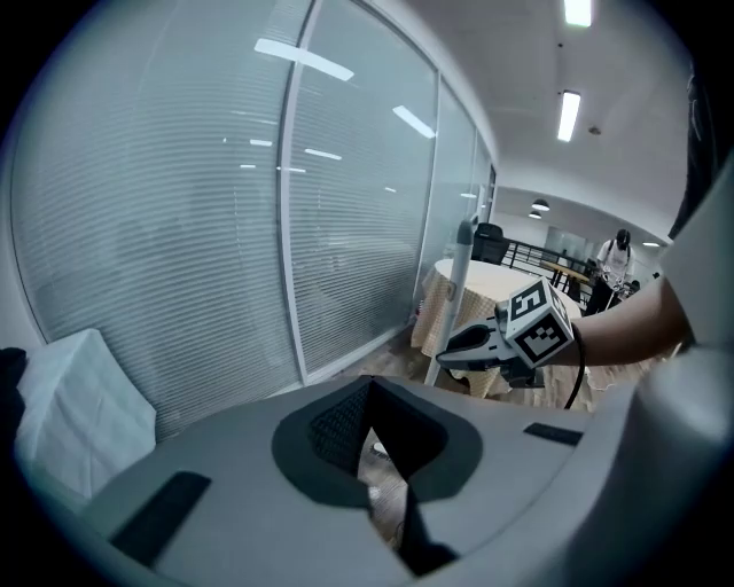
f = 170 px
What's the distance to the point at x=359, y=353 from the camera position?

128.8 centimetres.

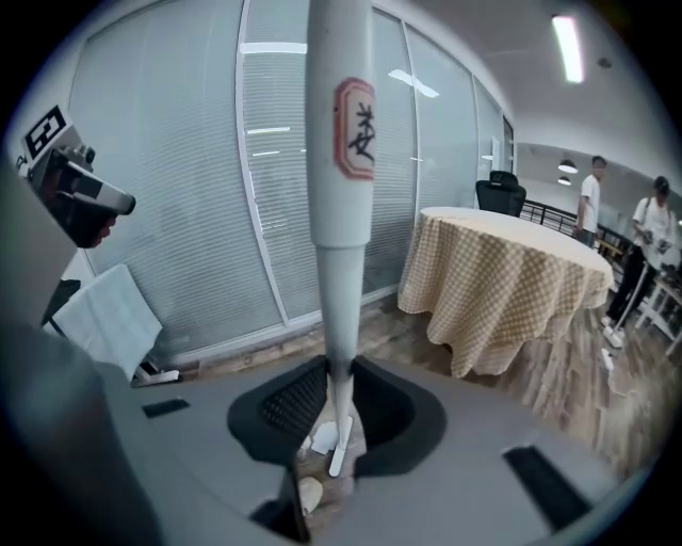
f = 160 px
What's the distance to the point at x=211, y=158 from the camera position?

50.6 centimetres.

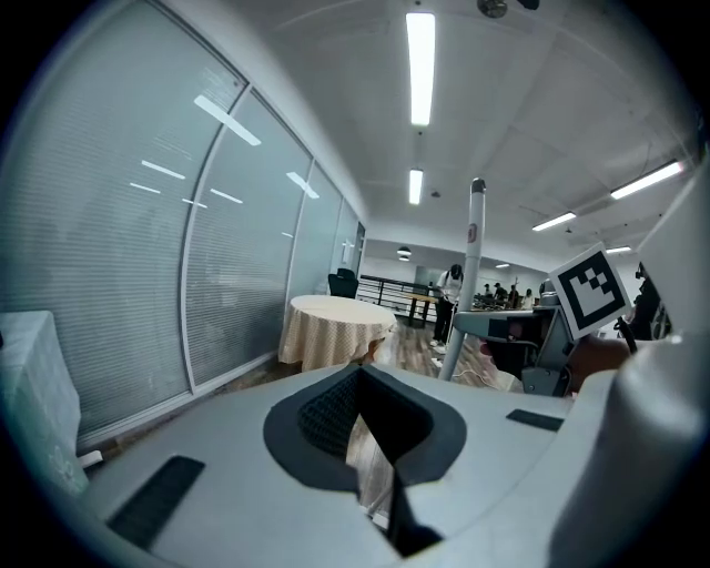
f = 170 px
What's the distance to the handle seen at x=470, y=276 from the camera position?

20.0 centimetres.

